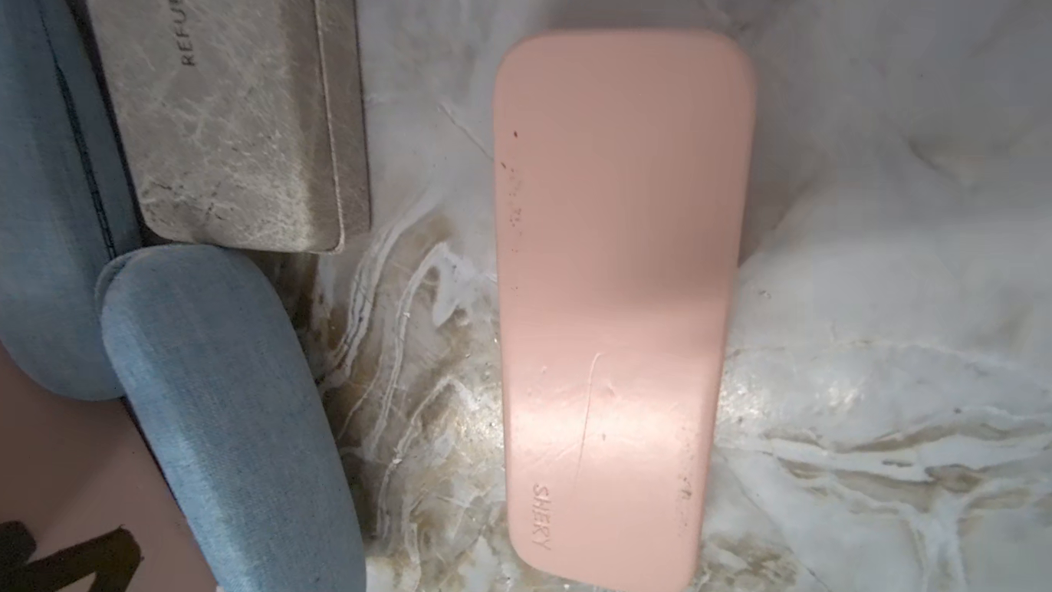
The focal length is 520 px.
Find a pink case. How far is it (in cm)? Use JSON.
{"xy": [625, 110], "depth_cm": 13.0}
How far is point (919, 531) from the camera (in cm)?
18.0
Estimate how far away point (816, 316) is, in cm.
16.4
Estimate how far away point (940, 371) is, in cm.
16.0
